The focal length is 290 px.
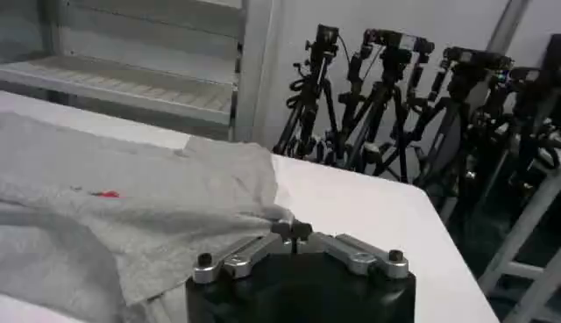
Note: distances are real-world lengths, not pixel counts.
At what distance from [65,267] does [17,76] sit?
108.7cm

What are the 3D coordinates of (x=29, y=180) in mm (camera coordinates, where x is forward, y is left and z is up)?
(410, 364, -19)

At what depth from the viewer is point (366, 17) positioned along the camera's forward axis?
1338mm

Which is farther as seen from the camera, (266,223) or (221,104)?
(221,104)

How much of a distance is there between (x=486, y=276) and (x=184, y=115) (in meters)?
1.416

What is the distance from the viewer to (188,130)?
1376 millimetres

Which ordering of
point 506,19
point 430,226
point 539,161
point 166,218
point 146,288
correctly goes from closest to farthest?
point 146,288 < point 166,218 < point 430,226 < point 539,161 < point 506,19

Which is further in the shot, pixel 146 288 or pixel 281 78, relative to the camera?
pixel 281 78

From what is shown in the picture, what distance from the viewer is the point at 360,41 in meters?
1.379

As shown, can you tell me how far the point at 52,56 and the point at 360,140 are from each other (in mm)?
1399

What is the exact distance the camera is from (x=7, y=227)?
1.081ft

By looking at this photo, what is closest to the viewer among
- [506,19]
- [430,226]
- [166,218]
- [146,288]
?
[146,288]

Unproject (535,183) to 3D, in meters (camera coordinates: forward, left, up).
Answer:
(1.076, -0.941, -0.062)

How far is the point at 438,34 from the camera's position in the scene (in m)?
1.359

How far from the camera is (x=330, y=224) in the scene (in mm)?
452

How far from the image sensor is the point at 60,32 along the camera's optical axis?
129.1 cm

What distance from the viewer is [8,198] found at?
36.6 centimetres

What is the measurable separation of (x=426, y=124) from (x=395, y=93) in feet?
0.780

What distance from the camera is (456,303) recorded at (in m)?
0.358

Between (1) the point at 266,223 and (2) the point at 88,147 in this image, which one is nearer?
(1) the point at 266,223

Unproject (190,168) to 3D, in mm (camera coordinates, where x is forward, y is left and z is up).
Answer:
(519, 167, -3)

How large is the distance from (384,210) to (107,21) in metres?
1.406

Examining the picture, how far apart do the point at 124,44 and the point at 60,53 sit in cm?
30.3
